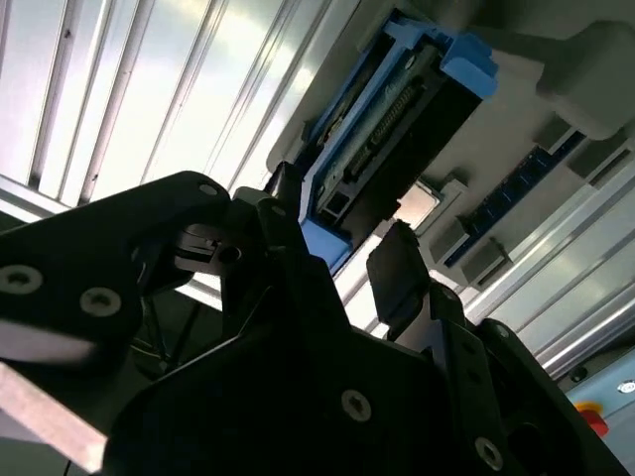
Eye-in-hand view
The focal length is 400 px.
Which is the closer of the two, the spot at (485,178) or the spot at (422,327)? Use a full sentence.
Of the spot at (422,327) and the spot at (485,178), the one nearer the lens is the spot at (422,327).
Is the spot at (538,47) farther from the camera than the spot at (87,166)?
no
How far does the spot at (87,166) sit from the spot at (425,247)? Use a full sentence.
The 3D distance between the spot at (425,247) and the spot at (87,166) comes to 27.7 centimetres.
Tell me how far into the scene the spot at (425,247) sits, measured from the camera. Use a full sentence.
Relative to the camera, the spot at (425,247) sits at a depth of 32.0 centimetres.
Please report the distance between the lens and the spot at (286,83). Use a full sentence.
From the look of it, the spot at (286,83) is 27.1 centimetres from the camera.
